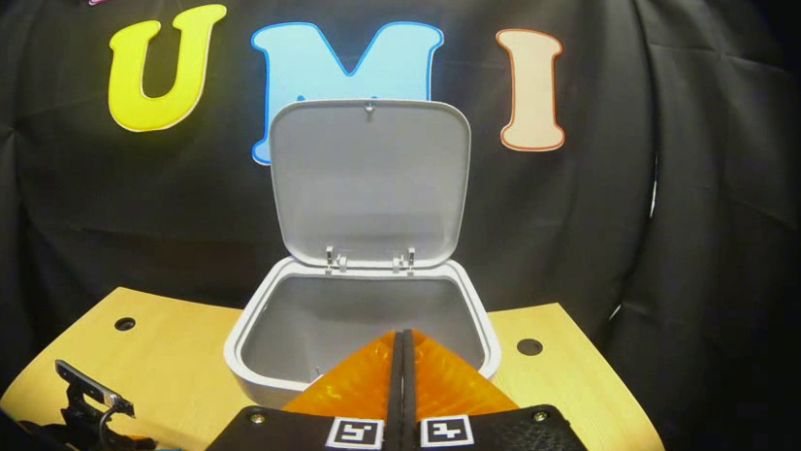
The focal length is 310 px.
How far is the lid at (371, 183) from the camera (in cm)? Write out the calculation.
Physical size ≈ 19.3 cm
Edge pixels: (272, 183), (465, 183)
Apparent size = 465 - 272 = 193 px
Depth = focal length · physical size / apparent size = 310 · 19.3 / 193 = 31.0 cm
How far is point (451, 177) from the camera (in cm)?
30.3
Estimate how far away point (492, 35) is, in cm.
50.0
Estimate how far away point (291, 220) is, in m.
0.308
